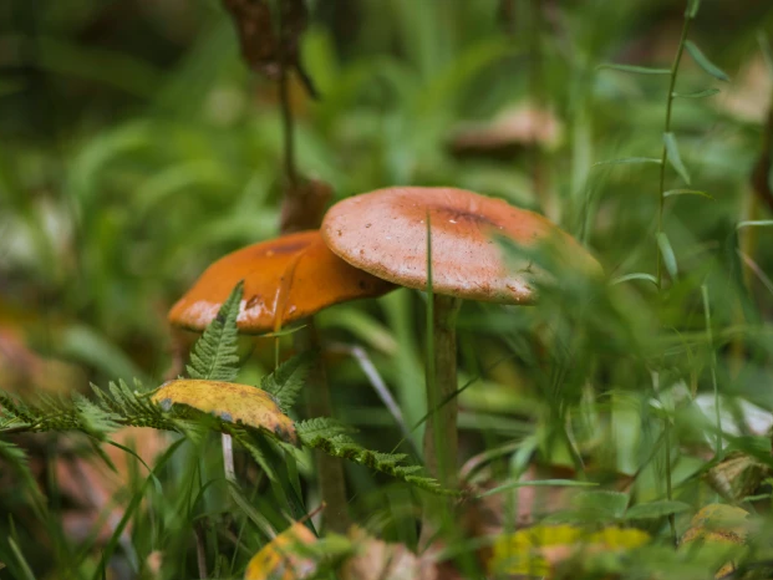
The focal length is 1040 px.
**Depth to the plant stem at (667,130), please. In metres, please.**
0.286

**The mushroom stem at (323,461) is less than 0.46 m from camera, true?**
Yes.

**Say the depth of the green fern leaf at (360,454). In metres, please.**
0.247

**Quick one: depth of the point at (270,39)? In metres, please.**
0.367

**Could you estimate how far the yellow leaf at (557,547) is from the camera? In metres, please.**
0.235

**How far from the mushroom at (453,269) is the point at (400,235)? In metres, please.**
0.018

